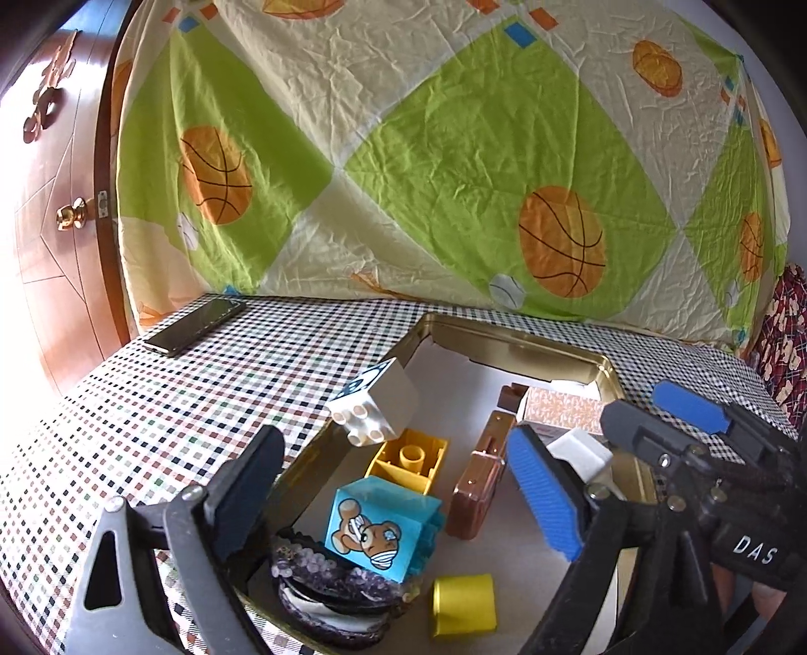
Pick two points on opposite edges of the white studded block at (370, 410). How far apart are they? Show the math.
True size ≈ 4.6 cm
Endpoints: (343, 427), (413, 384)
Apparent size = √((413 - 343)² + (427 - 384)²) = 82 px
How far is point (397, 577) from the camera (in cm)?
9.8
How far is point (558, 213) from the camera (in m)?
0.350
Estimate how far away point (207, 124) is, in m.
0.304
